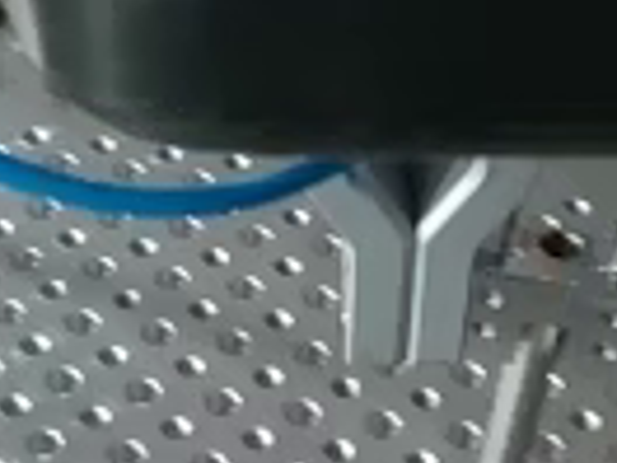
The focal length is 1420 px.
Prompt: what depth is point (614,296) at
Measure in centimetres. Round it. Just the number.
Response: 21

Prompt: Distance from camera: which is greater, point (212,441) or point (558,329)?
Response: point (212,441)

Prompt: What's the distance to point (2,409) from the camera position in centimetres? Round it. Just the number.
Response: 35

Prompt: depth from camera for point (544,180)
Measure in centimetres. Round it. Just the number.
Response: 42

